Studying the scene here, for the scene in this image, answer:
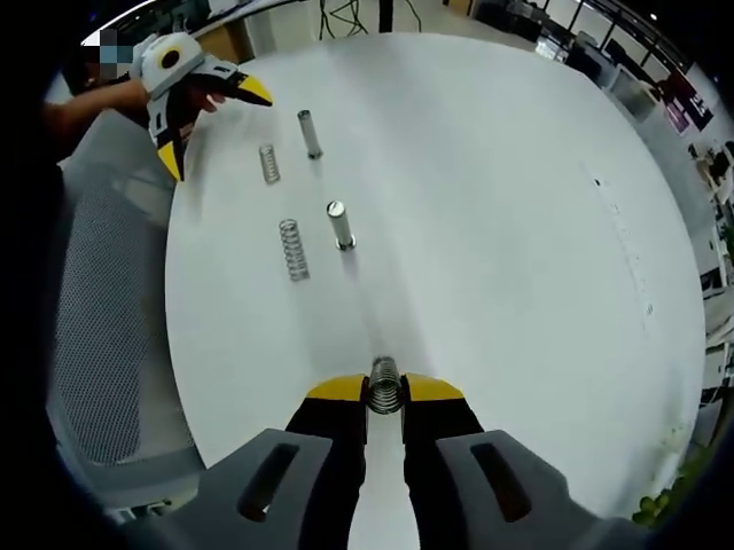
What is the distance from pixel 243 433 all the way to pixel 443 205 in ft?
0.892

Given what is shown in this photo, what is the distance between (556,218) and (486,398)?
0.667 feet

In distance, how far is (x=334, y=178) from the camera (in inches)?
8.62

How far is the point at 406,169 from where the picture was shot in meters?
0.223

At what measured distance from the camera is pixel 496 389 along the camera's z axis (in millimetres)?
163

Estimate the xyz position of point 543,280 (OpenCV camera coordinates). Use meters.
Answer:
(0.158, 0.009, 0.191)

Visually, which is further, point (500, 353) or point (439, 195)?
point (439, 195)

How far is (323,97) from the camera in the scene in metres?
0.263

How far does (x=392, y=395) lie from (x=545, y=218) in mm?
234

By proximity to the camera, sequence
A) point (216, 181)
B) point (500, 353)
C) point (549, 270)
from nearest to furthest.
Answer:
point (500, 353), point (549, 270), point (216, 181)

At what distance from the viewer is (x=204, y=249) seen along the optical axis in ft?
0.655

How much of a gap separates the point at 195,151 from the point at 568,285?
0.493 metres

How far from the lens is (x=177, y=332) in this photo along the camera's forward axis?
0.176 m

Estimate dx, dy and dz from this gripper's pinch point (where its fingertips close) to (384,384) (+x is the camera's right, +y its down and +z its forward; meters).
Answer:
(0.001, -0.004, -0.011)

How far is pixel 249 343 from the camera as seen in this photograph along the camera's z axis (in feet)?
0.572

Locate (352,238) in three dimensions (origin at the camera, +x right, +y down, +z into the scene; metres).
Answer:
(-0.019, -0.026, 0.195)

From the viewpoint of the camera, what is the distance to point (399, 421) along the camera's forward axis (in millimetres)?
158

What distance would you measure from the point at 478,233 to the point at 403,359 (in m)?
0.127

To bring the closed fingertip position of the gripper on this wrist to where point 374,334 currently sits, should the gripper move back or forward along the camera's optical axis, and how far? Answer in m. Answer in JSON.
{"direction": "forward", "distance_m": 0.052}

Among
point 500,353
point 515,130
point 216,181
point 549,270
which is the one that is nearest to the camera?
point 500,353

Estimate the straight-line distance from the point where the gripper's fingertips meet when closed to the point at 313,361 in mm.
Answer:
69

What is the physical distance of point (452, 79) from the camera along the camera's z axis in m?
0.286

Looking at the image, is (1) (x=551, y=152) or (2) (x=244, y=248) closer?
(2) (x=244, y=248)

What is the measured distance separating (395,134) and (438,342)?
216 millimetres

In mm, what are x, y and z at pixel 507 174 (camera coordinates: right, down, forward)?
(146, -107, 226)

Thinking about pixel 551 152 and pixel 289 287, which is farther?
pixel 551 152

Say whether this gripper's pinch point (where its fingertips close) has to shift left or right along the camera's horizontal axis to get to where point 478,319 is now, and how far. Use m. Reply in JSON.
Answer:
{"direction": "right", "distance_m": 0.079}
